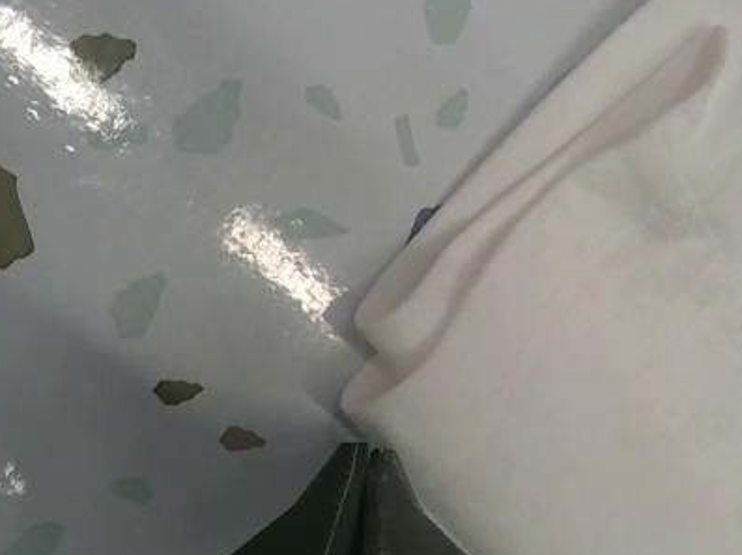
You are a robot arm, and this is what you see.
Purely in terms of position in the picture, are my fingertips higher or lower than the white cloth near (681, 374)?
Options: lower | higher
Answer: lower
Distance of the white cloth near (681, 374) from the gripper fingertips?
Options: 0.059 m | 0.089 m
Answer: 0.089 m
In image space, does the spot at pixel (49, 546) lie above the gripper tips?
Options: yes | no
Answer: no
